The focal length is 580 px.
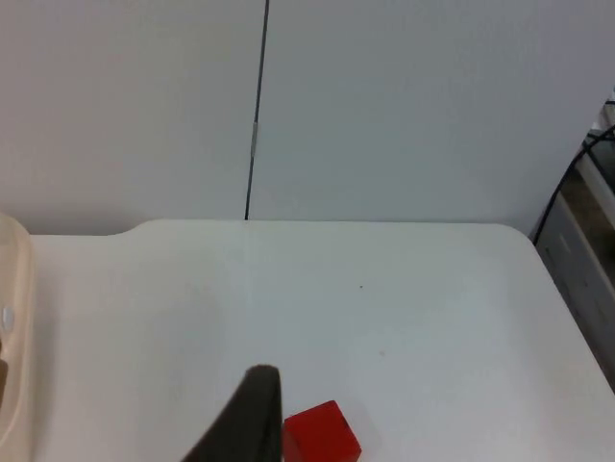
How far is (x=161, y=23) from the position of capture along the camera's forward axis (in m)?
0.539

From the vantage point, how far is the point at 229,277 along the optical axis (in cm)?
66.9

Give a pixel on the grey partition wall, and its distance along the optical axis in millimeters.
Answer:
[384,96], 632 millimeters

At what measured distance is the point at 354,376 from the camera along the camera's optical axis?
1.956 ft

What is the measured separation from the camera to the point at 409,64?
0.608 m

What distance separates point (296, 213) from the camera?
2.445 feet

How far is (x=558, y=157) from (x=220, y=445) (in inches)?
29.40

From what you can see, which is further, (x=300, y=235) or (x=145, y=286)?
(x=300, y=235)

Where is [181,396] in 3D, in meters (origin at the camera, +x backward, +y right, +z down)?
(-0.552, -0.118, 0.139)

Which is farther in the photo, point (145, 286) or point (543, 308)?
point (543, 308)

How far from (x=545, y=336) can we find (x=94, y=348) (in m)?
0.491

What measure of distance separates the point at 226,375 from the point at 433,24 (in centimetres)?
39.9

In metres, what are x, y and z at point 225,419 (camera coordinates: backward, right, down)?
(-0.092, -0.013, 0.027)

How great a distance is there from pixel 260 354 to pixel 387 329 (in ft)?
0.480

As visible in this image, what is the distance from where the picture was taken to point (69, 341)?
57.6 centimetres

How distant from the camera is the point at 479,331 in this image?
2.189 feet

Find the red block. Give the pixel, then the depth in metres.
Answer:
(322,436), 0.488 metres

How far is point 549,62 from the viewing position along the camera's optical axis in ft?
2.070

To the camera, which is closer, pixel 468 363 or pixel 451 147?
pixel 468 363
